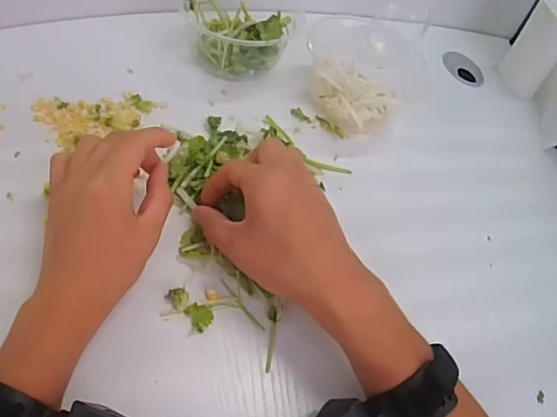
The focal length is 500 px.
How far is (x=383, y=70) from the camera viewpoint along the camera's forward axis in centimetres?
52.1

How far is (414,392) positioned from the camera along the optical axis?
0.285 metres

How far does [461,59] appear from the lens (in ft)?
1.929

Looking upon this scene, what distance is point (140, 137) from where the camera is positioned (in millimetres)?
312

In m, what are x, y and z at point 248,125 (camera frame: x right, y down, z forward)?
(-0.025, -0.074, 0.441)

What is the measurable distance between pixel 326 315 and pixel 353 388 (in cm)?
6.6

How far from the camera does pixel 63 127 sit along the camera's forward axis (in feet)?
1.289

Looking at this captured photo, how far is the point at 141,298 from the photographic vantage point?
0.335 m

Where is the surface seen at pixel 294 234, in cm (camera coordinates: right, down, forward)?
(1.0, 1.6, 30.8)

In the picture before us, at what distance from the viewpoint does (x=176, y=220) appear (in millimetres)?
373

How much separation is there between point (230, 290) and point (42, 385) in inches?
5.89

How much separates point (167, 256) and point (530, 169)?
399mm

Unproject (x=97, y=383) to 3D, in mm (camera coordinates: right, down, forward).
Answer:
(-117, 116, 299)

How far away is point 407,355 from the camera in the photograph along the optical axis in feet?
0.953

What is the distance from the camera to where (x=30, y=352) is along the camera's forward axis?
25.5 cm

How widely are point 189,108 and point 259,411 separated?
0.265m
